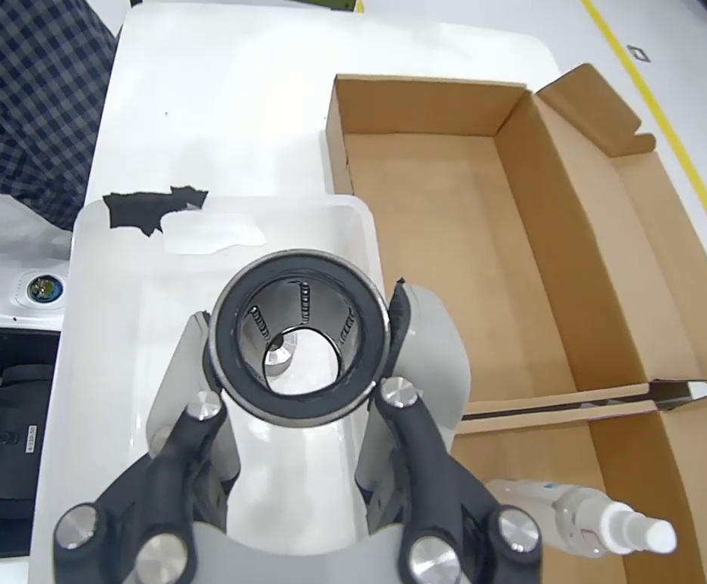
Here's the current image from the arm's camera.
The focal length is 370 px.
Q1. How far does the camera sit from the spot at (141, 23)? Reply in plain English.
A1. 0.428 m or so.

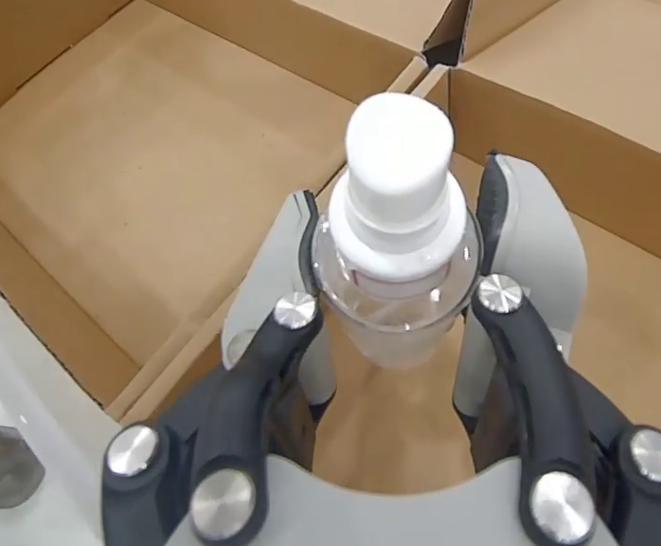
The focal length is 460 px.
Q2. How far does the camera sit from the spot at (517, 10)? Reply in plain English.
A2. 0.226 m or so.

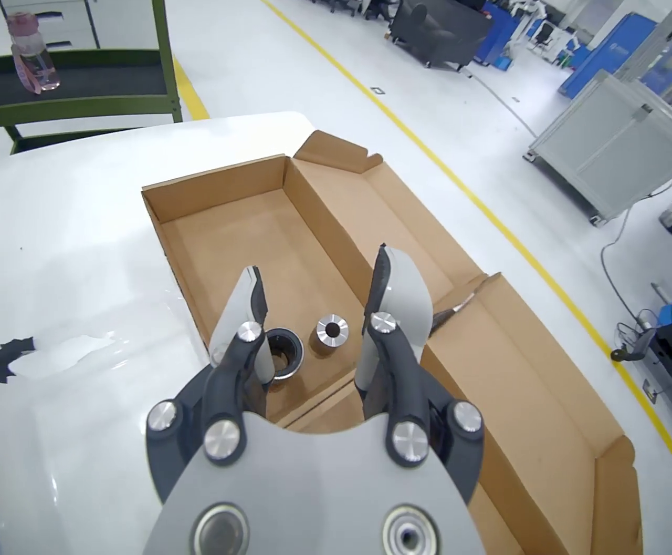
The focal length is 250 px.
Q3. How far does the camera sit from the spot at (557, 156)? Reply in plain English.
A3. 1.843 m or so.

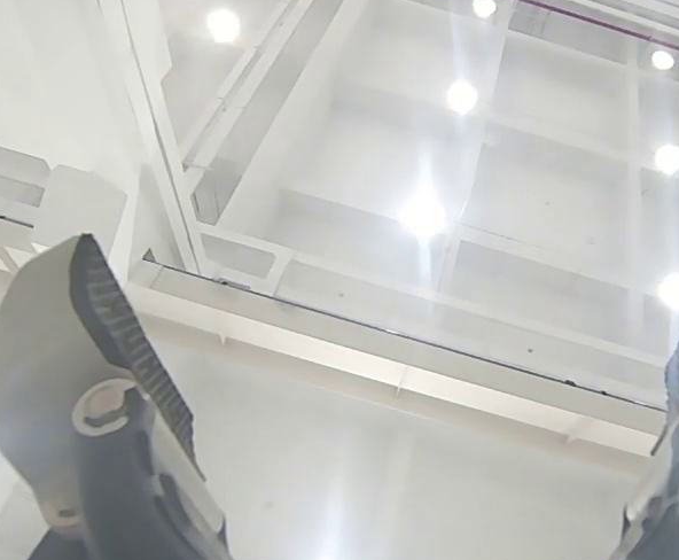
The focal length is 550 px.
Q4. How far does the camera sit from the spot at (451, 511)? Reply in plain English.
A4. 2.890 m or so.

